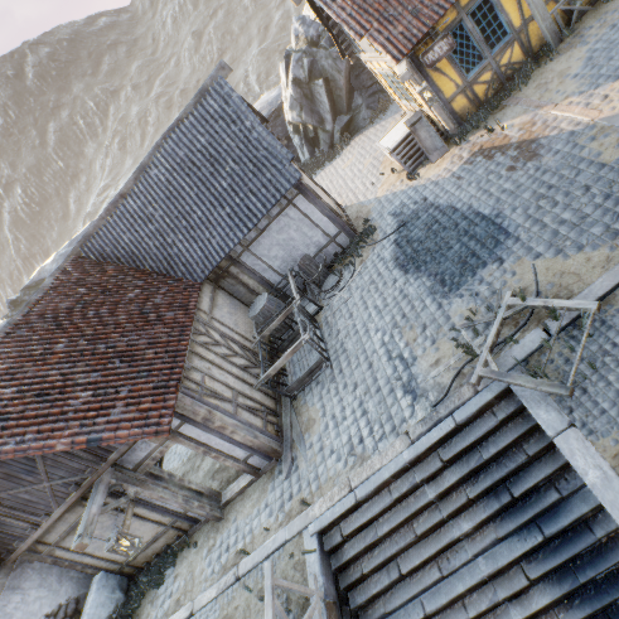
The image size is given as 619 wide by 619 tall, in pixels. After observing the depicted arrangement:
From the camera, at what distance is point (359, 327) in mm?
10025

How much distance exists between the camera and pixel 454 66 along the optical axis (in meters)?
10.4

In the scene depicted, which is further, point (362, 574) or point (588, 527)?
point (362, 574)

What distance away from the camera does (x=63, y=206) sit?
80.9 m

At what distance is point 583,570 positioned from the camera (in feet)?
18.4

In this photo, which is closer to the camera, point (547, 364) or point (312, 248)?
point (547, 364)

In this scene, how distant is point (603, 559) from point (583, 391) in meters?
2.28

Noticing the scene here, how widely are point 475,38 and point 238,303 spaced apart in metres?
10.2

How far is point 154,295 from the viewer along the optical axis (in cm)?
1117

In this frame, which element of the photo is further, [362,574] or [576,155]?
[576,155]

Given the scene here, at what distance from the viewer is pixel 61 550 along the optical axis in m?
10.2

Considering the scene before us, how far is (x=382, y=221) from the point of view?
12136 millimetres

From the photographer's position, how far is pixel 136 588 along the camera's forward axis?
10.8m

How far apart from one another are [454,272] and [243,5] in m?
72.6

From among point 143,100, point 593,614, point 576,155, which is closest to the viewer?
point 593,614

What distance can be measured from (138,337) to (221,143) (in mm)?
5737

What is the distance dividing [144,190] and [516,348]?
36.2 ft

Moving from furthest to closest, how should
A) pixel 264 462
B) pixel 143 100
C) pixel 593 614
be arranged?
pixel 143 100 > pixel 264 462 > pixel 593 614

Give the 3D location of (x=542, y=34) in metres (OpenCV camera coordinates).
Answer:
(6.43, -7.59, 10.20)

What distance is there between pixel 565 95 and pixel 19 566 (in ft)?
55.3

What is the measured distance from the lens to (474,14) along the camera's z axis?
984 centimetres

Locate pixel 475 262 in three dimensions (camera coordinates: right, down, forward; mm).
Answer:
(3494, -994, 8172)

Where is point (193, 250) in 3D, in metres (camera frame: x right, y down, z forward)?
(-3.31, -1.75, 11.78)
